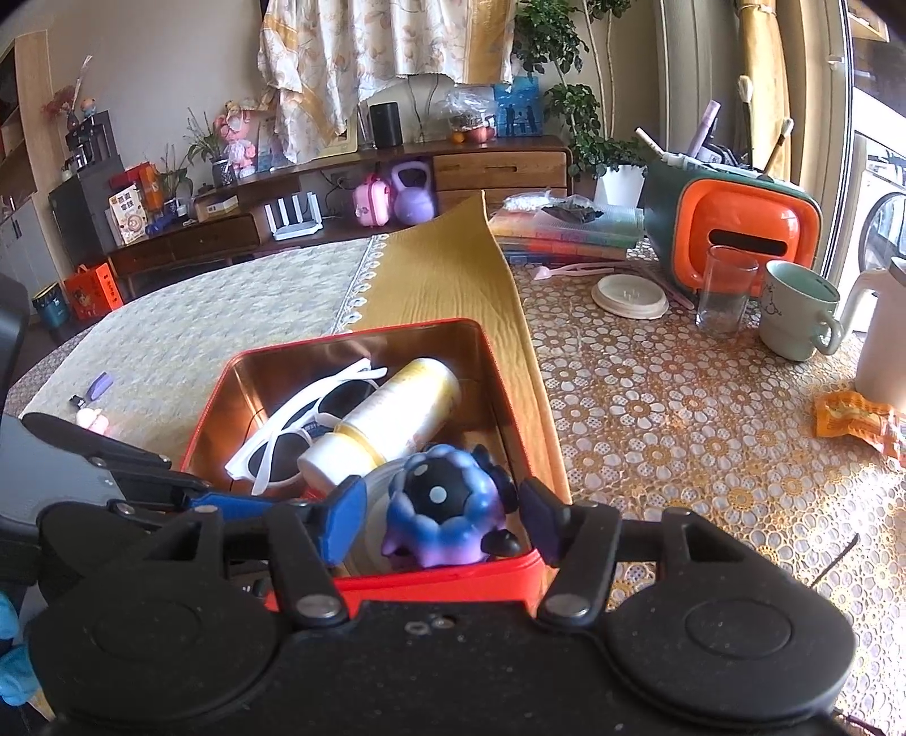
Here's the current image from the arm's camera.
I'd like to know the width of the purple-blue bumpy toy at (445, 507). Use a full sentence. To grasp the purple-blue bumpy toy at (445, 507), the gripper must open about 1.7 inches.
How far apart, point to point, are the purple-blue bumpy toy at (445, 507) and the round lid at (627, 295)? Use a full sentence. Measured point to point, the purple-blue bumpy toy at (445, 507) and the round lid at (627, 295) are 13.9 inches apart.
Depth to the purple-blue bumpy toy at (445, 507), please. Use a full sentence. In camera coordinates, the purple-blue bumpy toy at (445, 507) has a depth of 5.7 inches.
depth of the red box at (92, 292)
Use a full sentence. The estimated depth of the red box at (92, 292) from the camera is 72.5 inches.
